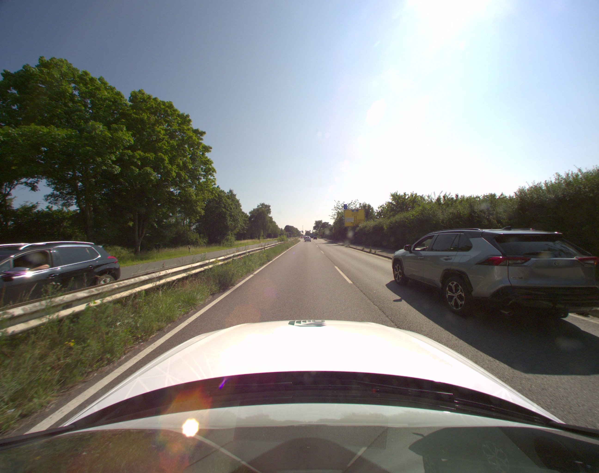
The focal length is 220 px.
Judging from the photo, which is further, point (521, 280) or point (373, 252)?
point (373, 252)

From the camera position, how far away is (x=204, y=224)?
1640 inches

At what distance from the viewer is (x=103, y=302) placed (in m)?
3.59

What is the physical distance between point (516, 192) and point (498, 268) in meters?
7.77

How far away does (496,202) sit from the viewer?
1078 cm

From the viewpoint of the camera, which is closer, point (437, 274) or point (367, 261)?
point (437, 274)

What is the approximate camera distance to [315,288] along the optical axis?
21.8ft

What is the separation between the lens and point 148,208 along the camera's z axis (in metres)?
22.2

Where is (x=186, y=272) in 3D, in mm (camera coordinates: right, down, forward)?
(-3233, 1014, 6167)

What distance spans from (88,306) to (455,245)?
6.50 meters

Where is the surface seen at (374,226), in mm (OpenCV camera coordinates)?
(8273, -959, 26175)

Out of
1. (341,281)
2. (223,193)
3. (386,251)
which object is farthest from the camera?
(223,193)

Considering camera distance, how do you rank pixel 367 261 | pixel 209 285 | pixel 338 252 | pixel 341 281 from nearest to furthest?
pixel 209 285, pixel 341 281, pixel 367 261, pixel 338 252

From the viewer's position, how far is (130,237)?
2488 centimetres

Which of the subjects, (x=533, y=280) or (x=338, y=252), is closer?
(x=533, y=280)

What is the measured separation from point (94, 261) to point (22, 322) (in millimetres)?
4270

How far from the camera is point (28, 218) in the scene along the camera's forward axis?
2251 cm

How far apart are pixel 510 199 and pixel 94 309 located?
13.3 m

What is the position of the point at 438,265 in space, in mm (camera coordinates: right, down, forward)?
(2913, 638, 4858)

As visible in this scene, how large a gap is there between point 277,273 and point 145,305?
549 centimetres

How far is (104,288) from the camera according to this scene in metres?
3.67

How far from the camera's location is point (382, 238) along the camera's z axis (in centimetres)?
2368

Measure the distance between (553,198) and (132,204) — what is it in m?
28.5
